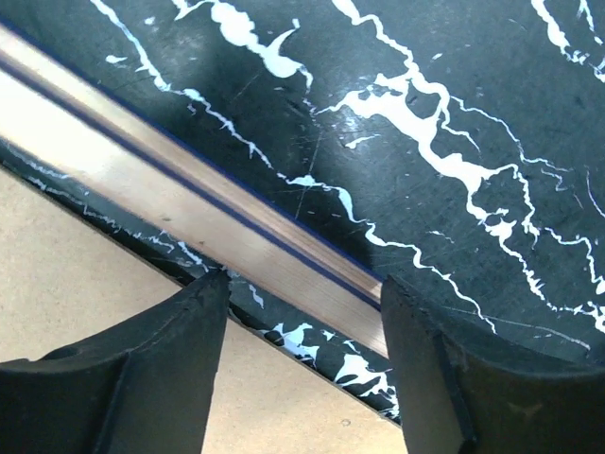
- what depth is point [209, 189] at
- 13.3 cm
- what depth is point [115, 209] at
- 13.3 cm
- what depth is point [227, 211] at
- 13.8 cm
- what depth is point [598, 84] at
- 14.1 cm
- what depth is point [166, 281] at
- 14.6 cm
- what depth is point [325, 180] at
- 14.2 cm
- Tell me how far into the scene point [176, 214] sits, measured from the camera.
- 13.4 cm
